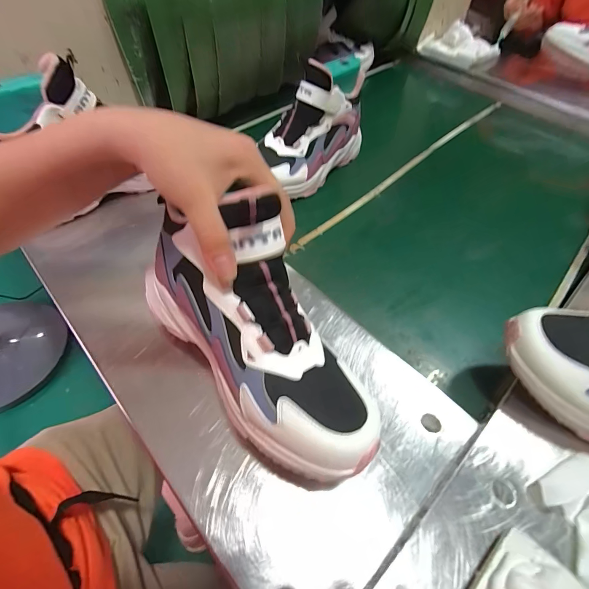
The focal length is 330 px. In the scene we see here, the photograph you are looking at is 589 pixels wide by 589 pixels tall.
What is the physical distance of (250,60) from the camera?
616 mm

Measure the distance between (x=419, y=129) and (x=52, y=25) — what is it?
0.933 m

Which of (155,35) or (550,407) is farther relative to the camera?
(155,35)

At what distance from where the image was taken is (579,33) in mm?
748

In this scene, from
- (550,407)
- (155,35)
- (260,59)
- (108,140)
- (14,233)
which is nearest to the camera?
(108,140)

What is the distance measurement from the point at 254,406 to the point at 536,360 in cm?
25.7

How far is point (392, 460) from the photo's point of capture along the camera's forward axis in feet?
0.949

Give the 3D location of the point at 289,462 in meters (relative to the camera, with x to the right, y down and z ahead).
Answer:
(-0.003, 0.117, 0.234)

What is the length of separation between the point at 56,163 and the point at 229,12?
0.441m

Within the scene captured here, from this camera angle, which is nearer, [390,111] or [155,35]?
[155,35]

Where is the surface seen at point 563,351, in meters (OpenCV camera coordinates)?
(0.239, 0.051, 0.296)

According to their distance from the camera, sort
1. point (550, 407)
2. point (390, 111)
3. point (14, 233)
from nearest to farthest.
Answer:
point (14, 233) < point (550, 407) < point (390, 111)

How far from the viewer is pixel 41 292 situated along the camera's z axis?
1.138 meters

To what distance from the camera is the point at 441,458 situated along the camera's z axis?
0.293 meters

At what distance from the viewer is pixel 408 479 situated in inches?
11.09

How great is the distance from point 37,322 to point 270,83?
1145mm

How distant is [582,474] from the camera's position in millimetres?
276

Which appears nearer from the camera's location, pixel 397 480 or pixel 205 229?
pixel 205 229

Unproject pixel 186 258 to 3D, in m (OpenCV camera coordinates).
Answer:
(-0.086, -0.029, 0.267)

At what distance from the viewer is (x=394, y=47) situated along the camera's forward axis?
34.94 inches

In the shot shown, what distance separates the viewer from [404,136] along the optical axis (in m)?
1.023

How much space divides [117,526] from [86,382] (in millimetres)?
904

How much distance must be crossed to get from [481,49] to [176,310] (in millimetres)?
1026
